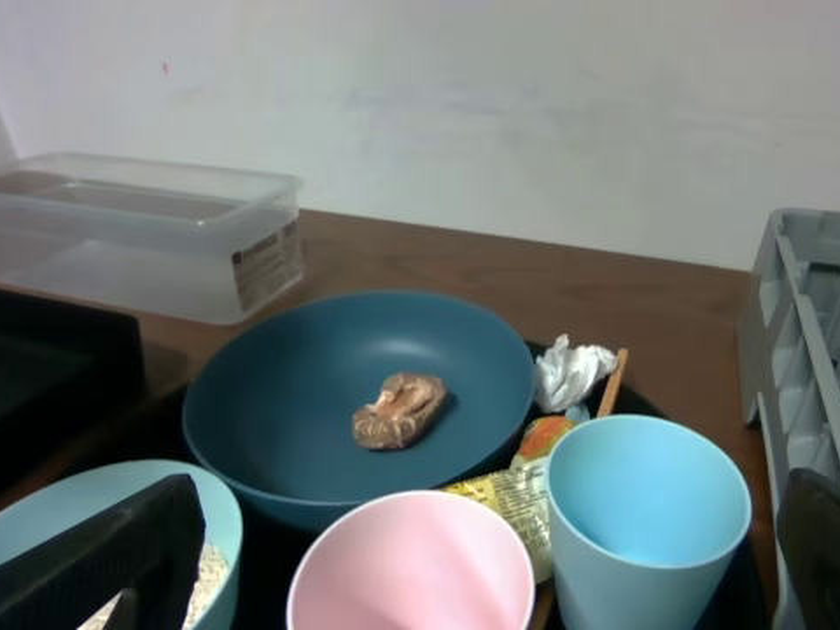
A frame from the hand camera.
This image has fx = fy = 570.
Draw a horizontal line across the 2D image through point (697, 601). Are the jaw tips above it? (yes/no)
Yes
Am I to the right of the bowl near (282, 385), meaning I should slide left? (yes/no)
Yes
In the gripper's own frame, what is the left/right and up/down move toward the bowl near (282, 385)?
Left: 14.1 cm / down: 13.2 cm
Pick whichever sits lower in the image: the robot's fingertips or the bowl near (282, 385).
The robot's fingertips
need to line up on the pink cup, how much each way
Left: 2.9 cm / down: 10.5 cm
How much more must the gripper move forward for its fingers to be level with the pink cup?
About 8.3 cm
